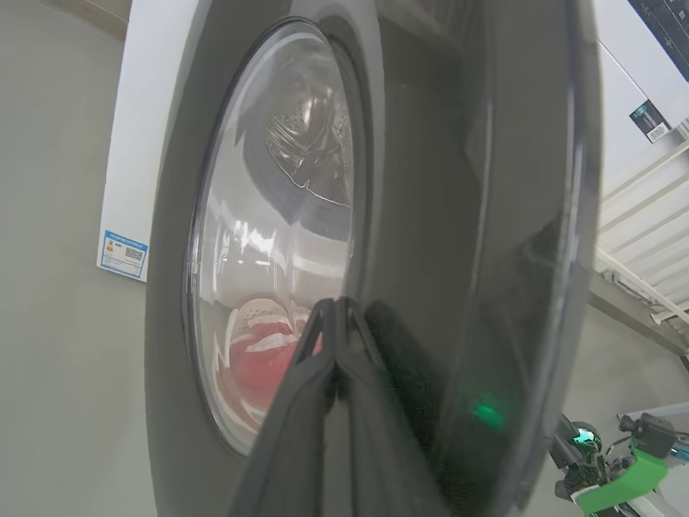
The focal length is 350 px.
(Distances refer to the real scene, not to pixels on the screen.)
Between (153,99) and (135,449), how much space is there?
50.7cm

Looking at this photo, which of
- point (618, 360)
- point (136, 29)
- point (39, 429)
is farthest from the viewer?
point (618, 360)

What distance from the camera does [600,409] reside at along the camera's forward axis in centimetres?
128.2

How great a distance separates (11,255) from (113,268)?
167 millimetres

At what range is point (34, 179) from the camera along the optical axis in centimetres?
66.8

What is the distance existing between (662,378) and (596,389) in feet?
2.347

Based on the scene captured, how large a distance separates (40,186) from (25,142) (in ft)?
0.413

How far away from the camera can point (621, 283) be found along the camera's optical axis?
1.822 m

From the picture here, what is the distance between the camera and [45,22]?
90.5 centimetres

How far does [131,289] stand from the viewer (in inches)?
25.85

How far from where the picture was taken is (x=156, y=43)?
342 mm

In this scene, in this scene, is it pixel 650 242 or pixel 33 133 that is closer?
pixel 33 133

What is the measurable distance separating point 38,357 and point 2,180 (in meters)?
0.381

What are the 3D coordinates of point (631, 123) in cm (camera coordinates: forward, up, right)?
(41.1, 16.4, 34.8)

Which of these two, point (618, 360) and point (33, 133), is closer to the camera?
point (33, 133)

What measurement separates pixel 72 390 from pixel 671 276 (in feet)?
7.918

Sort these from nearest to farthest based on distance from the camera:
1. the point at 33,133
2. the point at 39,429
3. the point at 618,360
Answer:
the point at 39,429 → the point at 33,133 → the point at 618,360

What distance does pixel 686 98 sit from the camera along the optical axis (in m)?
0.388

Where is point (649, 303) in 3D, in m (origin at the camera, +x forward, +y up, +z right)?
(1.867, -0.244, 1.650)

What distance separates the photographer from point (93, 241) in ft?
2.178

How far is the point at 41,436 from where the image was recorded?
46.9 cm

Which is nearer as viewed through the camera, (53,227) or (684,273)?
(53,227)

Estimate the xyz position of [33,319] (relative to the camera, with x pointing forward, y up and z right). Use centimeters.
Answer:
(54.3, -10.0, -51.1)
